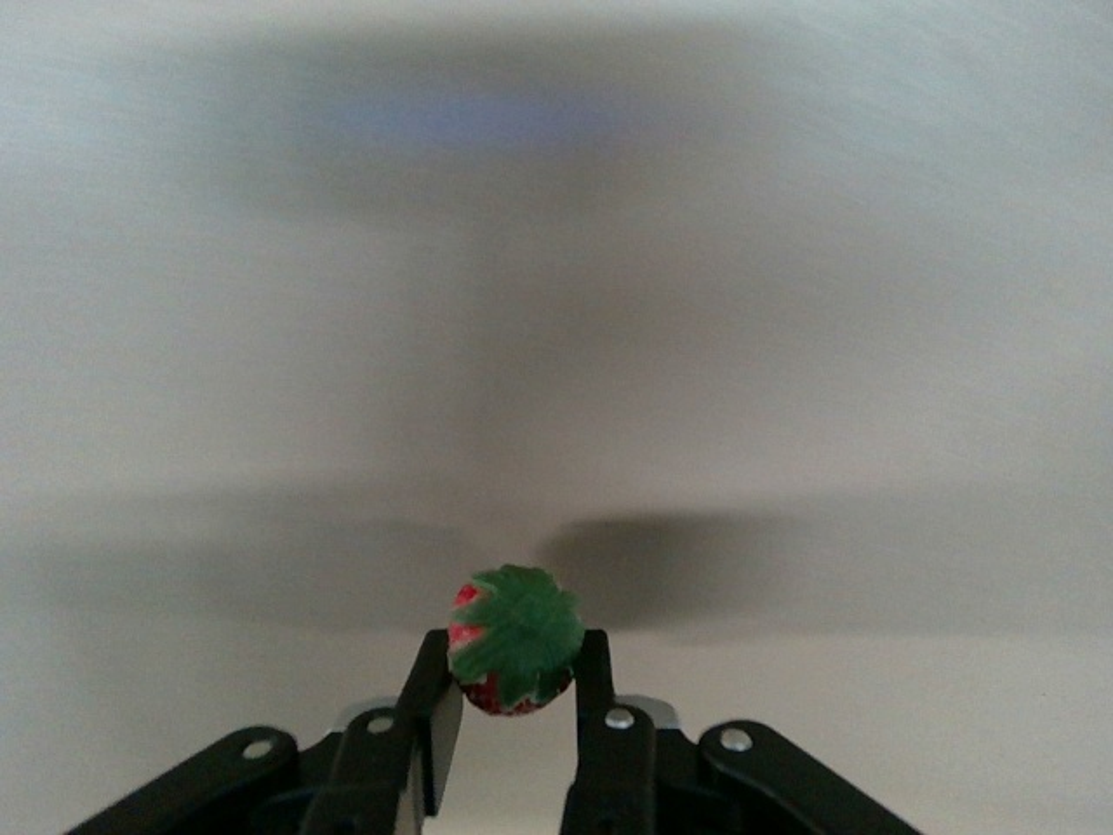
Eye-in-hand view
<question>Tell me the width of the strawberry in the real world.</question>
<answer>Close to 2.8 centimetres.</answer>
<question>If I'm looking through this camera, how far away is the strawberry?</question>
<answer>The camera is 13.8 centimetres from the strawberry.</answer>
